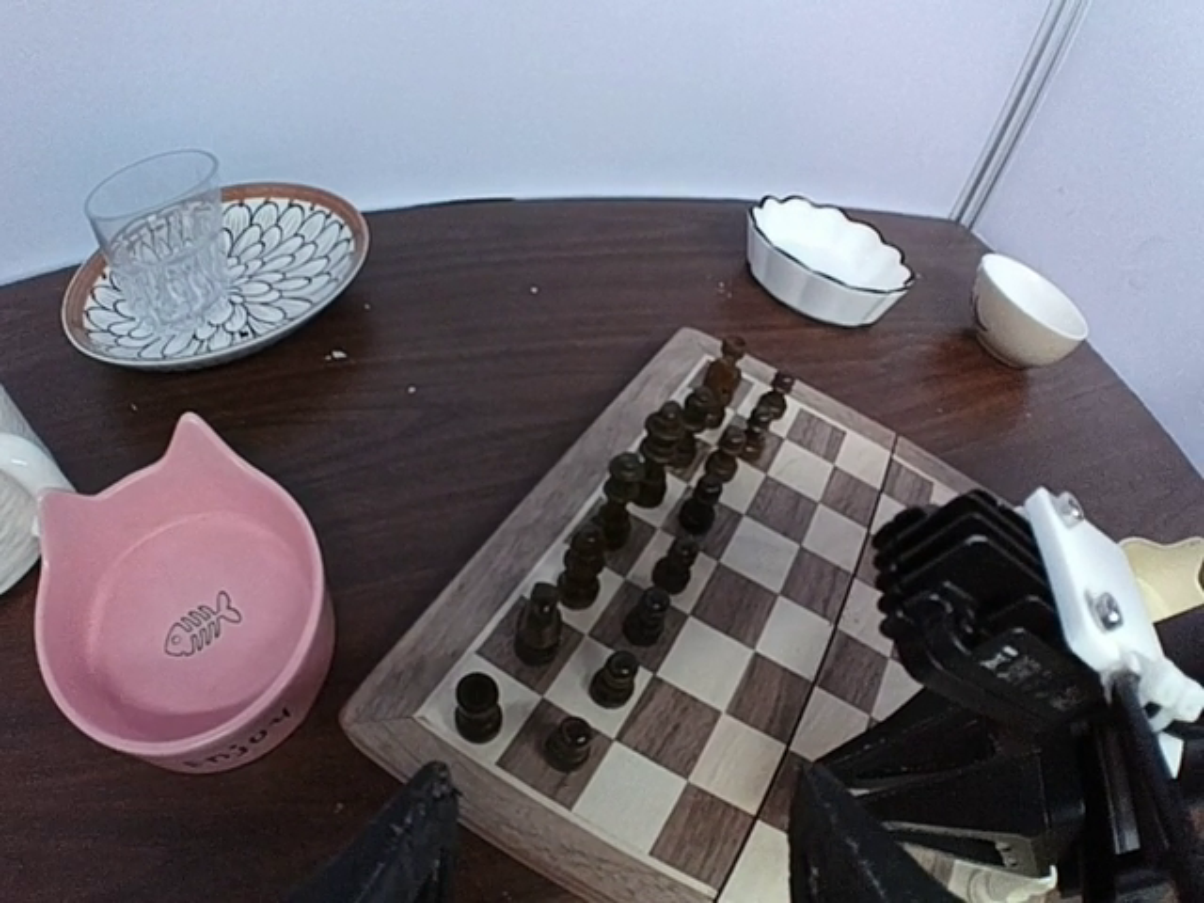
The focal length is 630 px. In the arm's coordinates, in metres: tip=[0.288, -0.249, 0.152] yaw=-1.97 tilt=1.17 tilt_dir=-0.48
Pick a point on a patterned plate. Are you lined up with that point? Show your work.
Patterned plate: pixel (283, 283)
Spot straight below the gripper: (556, 868)
Error right in the picture: about -0.206 m
Error up in the picture: about 0.307 m
Picture right, in the arm's axes = (cos(yaw), sin(yaw)) = (cos(-1.97), sin(-1.97)) = (-0.389, -0.921)
Picture up, in the arm's axes = (-sin(yaw), cos(yaw)) = (0.921, -0.389)
Move = error right * picture right + error up * picture up = -0.206 * (-0.389, -0.921) + 0.307 * (0.921, -0.389) = (0.363, 0.070) m
Goal = tip + move = (0.288, -0.249) + (0.363, 0.070) = (0.651, -0.179) m
Length of the move = sqrt(0.363^2 + 0.070^2) = 0.370 m
Lined up (within 0.02 m)? 0.370 >= 0.02, so no
